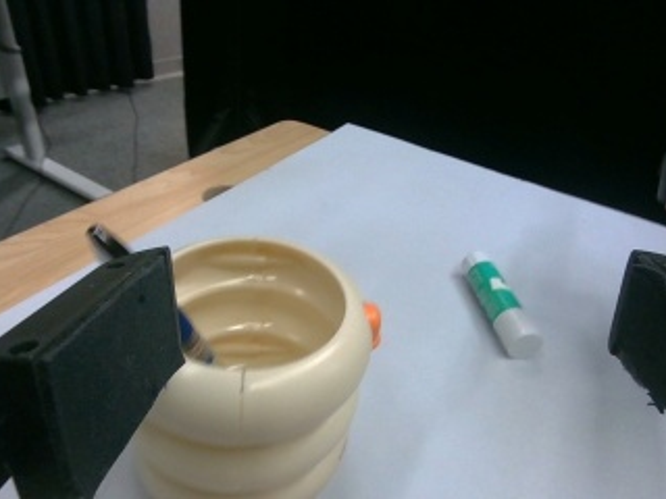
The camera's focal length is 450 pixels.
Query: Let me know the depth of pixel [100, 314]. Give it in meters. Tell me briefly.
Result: Pixel [100, 314] has a depth from the camera of 0.067 meters.
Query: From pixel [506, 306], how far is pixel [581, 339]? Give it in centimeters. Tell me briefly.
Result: The actual distance between pixel [506, 306] and pixel [581, 339] is close to 7.2 centimeters.
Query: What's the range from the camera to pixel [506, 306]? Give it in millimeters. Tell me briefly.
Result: The estimated depth of pixel [506, 306] from the camera is 320 millimeters.
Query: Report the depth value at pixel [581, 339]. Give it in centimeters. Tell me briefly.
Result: From the viewpoint of this photo, pixel [581, 339] is 33.6 centimeters away.
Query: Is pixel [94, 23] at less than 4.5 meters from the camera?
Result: Yes.
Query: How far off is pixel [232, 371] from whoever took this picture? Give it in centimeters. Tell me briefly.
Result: From the lens, pixel [232, 371] is about 15.0 centimeters away.
